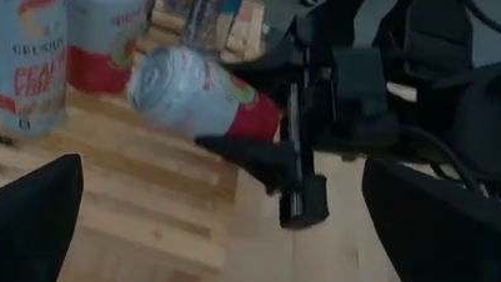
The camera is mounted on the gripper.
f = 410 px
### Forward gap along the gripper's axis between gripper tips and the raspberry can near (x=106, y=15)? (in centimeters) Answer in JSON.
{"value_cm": 24.3}

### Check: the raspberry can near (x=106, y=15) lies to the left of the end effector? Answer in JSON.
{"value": true}

